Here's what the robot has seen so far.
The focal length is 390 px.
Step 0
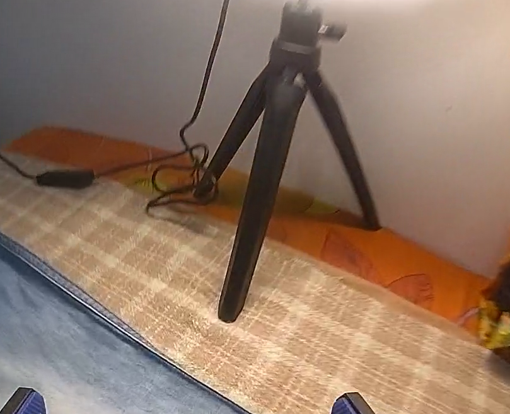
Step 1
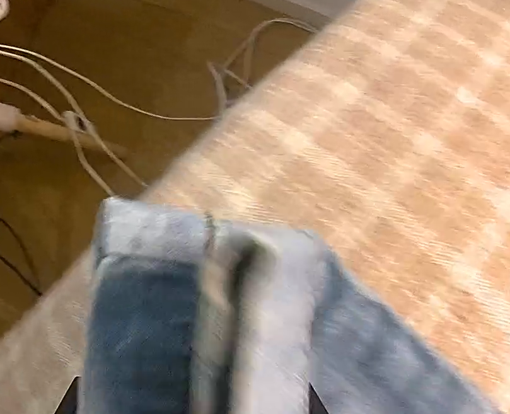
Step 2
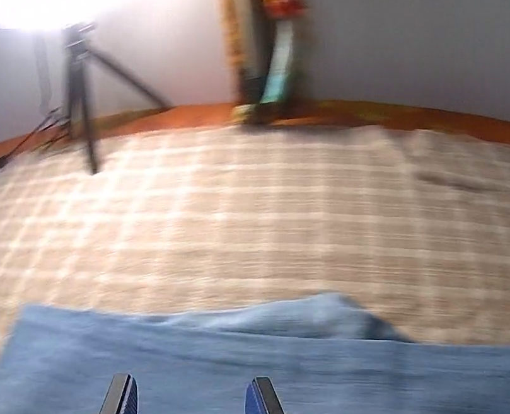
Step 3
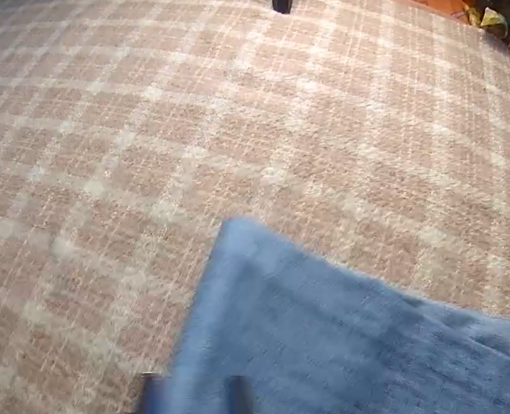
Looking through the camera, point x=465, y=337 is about 15.9 centimeters away.
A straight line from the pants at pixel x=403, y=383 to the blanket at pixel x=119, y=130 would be 21.3 centimeters long.
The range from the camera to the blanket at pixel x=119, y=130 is 23.4 centimeters.
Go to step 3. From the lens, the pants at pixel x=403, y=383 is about 15.0 centimeters away.
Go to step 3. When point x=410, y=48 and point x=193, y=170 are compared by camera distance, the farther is point x=410, y=48.
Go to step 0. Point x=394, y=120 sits 33.3 centimeters from the camera.
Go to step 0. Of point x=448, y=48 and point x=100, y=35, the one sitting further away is point x=100, y=35.
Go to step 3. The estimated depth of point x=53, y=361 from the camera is 16.2 centimeters.
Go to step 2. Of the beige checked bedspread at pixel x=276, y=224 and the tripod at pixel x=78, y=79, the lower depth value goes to the beige checked bedspread.
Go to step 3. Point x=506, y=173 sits 22.5 centimeters from the camera.
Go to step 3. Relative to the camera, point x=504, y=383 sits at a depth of 14.5 centimeters.
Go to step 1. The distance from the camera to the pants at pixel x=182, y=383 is 8.8 centimeters.
